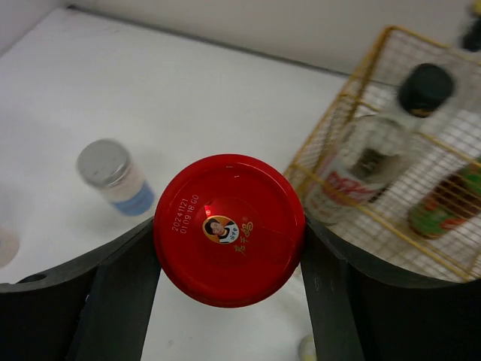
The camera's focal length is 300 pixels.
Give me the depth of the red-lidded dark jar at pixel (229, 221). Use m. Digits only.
0.128

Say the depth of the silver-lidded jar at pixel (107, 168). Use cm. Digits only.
33.2

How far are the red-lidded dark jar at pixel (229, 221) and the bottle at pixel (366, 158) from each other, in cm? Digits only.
17.2

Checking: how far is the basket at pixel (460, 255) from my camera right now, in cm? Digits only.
41.1

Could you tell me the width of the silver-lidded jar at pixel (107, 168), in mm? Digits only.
52

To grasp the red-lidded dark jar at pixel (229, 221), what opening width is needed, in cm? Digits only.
6.4

